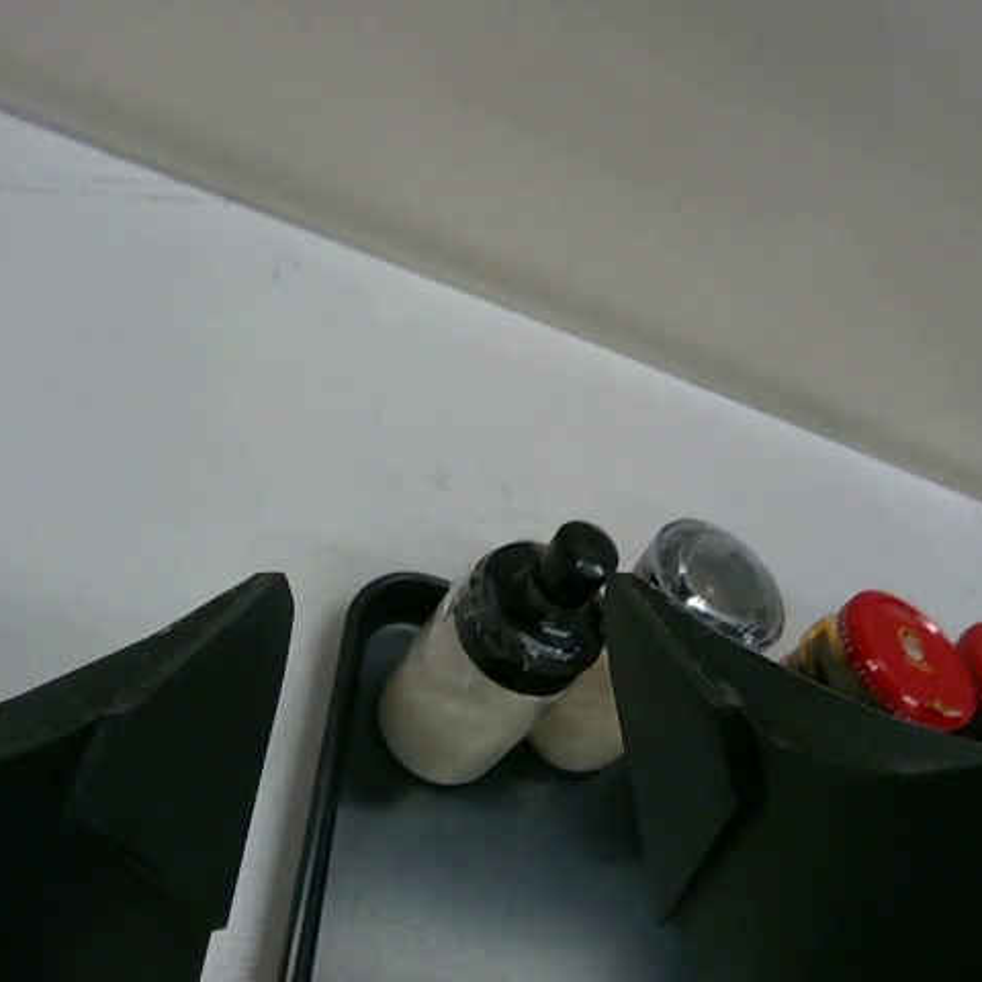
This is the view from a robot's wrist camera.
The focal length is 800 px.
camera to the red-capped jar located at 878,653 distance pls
327 millimetres
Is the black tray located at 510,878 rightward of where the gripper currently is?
Yes
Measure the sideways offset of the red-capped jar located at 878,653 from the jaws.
Right: 173 millimetres
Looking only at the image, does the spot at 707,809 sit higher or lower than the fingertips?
Lower
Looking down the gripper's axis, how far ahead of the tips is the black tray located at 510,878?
11 millimetres
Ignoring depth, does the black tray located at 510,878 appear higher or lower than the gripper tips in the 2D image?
Lower
